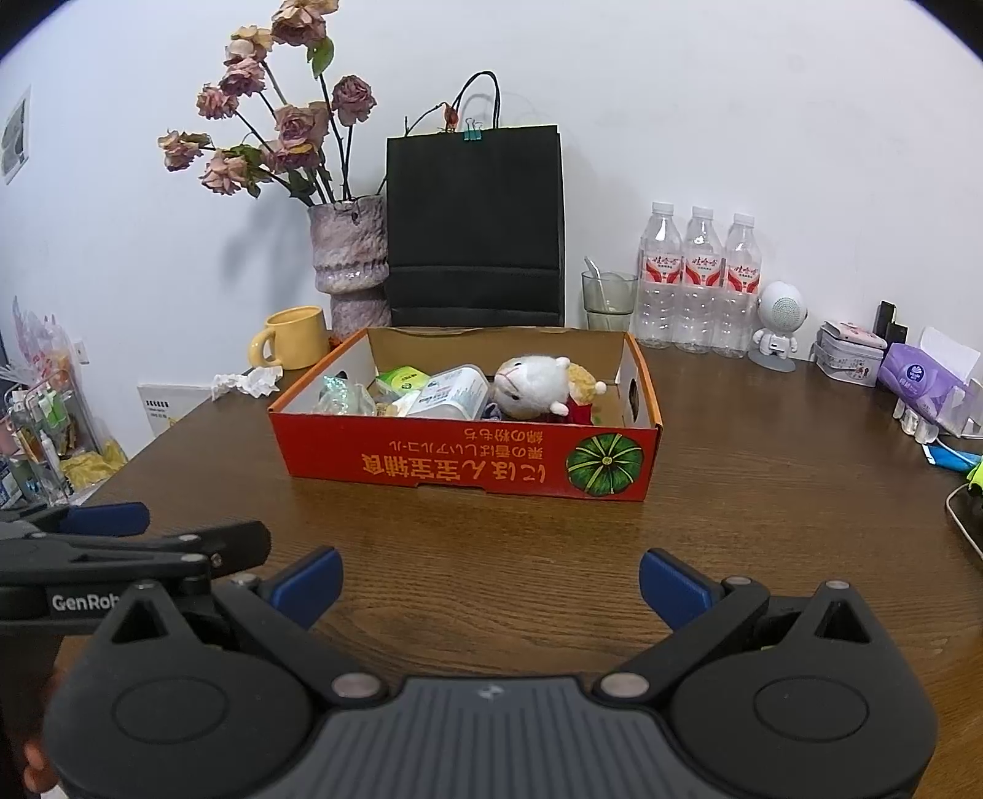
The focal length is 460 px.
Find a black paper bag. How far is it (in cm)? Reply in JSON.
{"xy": [476, 209], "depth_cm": 57.3}
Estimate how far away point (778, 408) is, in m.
0.503
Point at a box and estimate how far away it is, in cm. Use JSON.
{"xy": [602, 461], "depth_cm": 34.5}
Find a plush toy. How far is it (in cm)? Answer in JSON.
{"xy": [530, 384], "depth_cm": 37.3}
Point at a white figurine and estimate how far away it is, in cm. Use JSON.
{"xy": [783, 311], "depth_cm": 56.5}
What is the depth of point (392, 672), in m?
0.240
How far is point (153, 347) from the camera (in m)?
1.005
